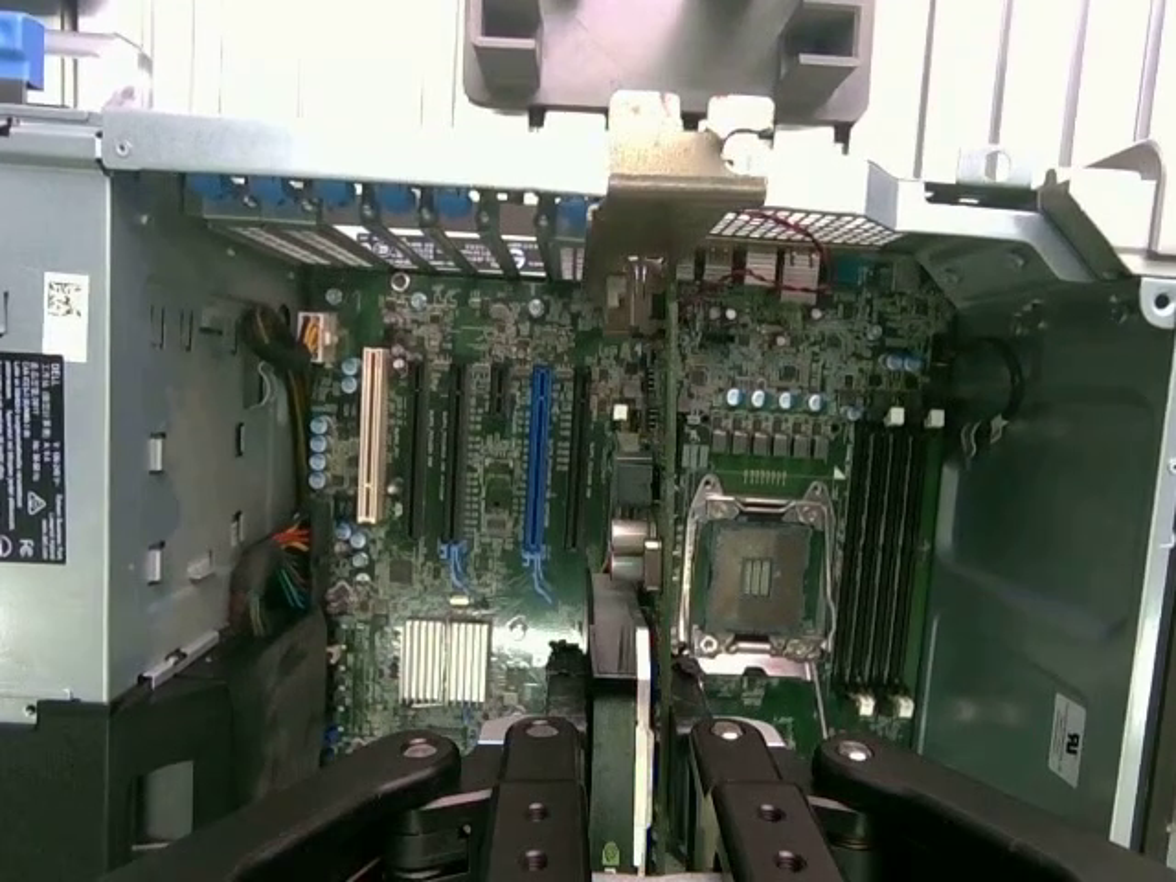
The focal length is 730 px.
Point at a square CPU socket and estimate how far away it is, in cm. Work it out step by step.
Position in the image: (757, 561)
Edges: (750, 636), (759, 523)
Apparent span = sqrt((759 - 750)^2 + (636 - 523)^2) = 113 px
Actual span ≈ 5.9 cm
Distance = focal length * actual span / apparent span = 730 * 5.9 / 113 = 38.1 cm
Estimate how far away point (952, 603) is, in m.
0.354
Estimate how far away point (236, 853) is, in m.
0.075
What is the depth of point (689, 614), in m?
0.372
